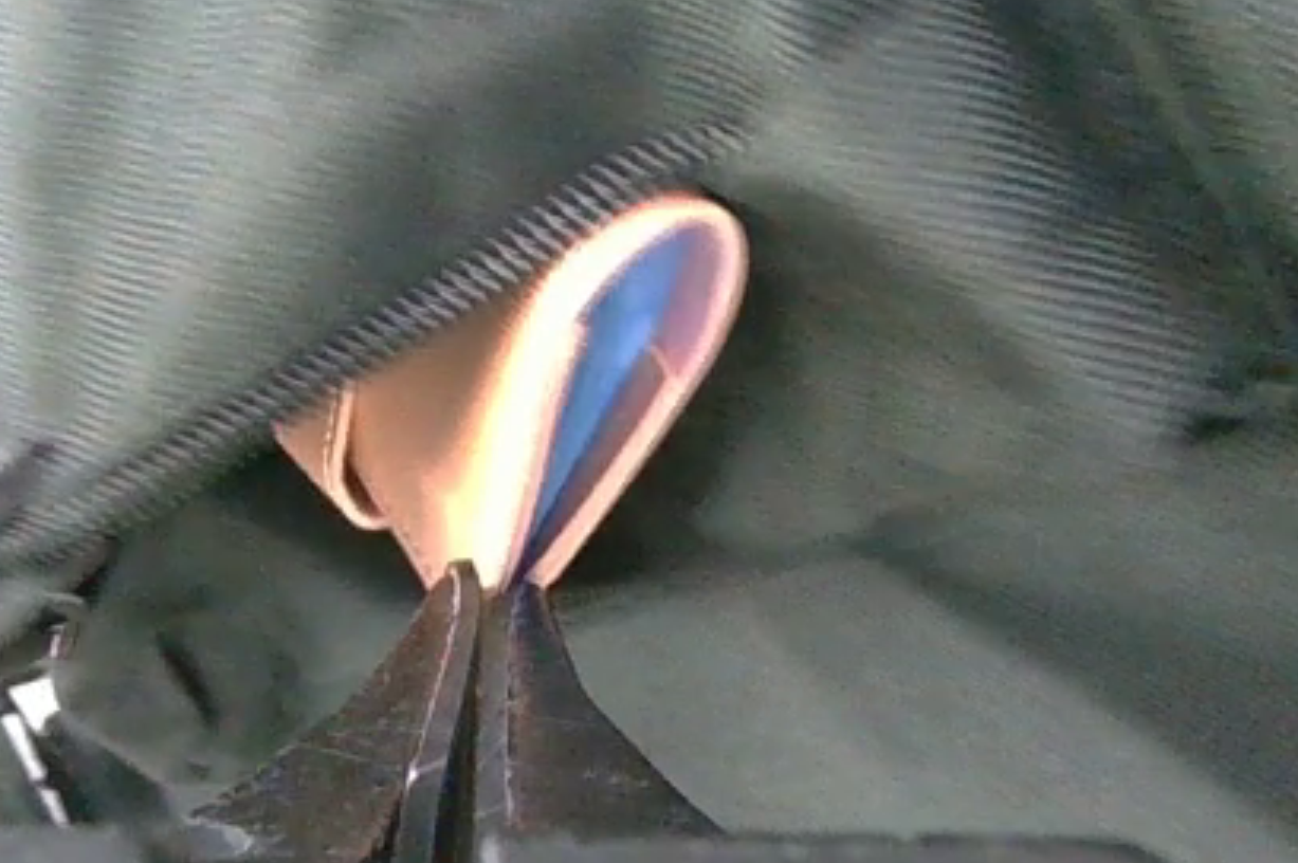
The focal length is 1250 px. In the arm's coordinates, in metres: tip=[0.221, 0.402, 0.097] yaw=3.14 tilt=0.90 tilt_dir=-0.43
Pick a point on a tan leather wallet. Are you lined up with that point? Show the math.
Tan leather wallet: pixel (499, 439)
Where the gripper would land if lowered vertically: (765, 461)
Offset right in the image ≈ 0.001 m
Offset up in the image ≈ 0.023 m
Image right, in the arm's axes = (cos(yaw), sin(yaw)) = (cos(3.14), sin(3.14)) = (-1.000, 0.002)
Image up, in the arm's axes = (-sin(yaw), cos(yaw)) = (-0.002, -1.000)
Move = offset right · image right + offset up · image up = 0.001 · (-1.000, 0.002) + 0.023 · (-0.002, -1.000) = (-0.001, -0.023) m
Target = tip + move = (0.221, 0.402) + (-0.001, -0.023) = (0.220, 0.379) m
Length of the move = √((-0.001)² + (-0.023)²) = 0.023 m
Lined up (within 0.02 m)? 0.023 ≥ 0.02, so no
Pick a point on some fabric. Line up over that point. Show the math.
Fabric: pixel (1077, 502)
Where the gripper would land if lowered vertically: (765, 461)
Offset right in the image ≈ 0.034 m
Offset up in the image ≈ -0.002 m
Image right, in the arm's axes = (cos(yaw), sin(yaw)) = (cos(3.14), sin(3.14)) = (-1.000, 0.002)
Image up, in the arm's axes = (-sin(yaw), cos(yaw)) = (-0.002, -1.000)
Move = offset right · image right + offset up · image up = 0.034 · (-1.000, 0.002) + (-0.002) · (-0.002, -1.000) = (-0.034, 0.002) m
Target = tip + move = (0.221, 0.402) + (-0.034, 0.002) = (0.187, 0.404) m
Length of the move = √((-0.034)² + 0.002²) = 0.034 m
Lined up before moving (within 0.02 m)? 0.034 ≥ 0.02, so no
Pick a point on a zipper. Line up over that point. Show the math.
Zipper: pixel (226, 433)
Where the gripper would land if lowered vertically: (765, 461)
Offset right in the image ≈ -0.017 m
Offset up in the image ≈ 0.024 m
Image right, in the arm's axes = (cos(yaw), sin(yaw)) = (cos(3.14), sin(3.14)) = (-1.000, 0.002)
Image up, in the arm's axes = (-sin(yaw), cos(yaw)) = (-0.002, -1.000)
Move = offset right · image right + offset up · image up = -0.017 · (-1.000, 0.002) + 0.024 · (-0.002, -1.000) = (0.017, -0.024) m
Target = tip + move = (0.221, 0.402) + (0.017, -0.024) = (0.238, 0.378) m
Length of the move = √(0.017² + (-0.024)²) = 0.029 m
Lined up before moving (within 0.02 m)? 0.029 ≥ 0.02, so no
